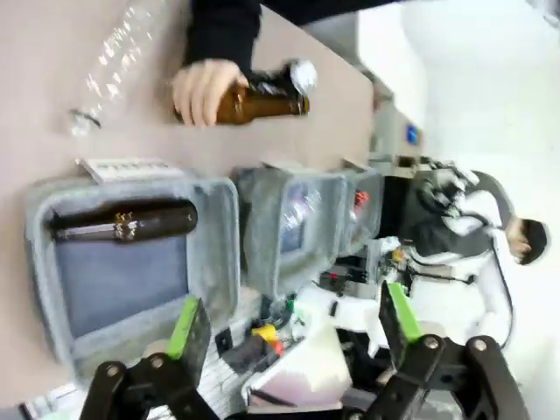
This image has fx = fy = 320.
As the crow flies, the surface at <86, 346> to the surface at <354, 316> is 830 millimetres.
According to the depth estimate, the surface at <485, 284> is 814 millimetres from the camera.
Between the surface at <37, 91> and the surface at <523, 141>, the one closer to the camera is the surface at <37, 91>.
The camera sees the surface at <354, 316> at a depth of 980 millimetres.
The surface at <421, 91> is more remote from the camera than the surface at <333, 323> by 1525 millimetres.
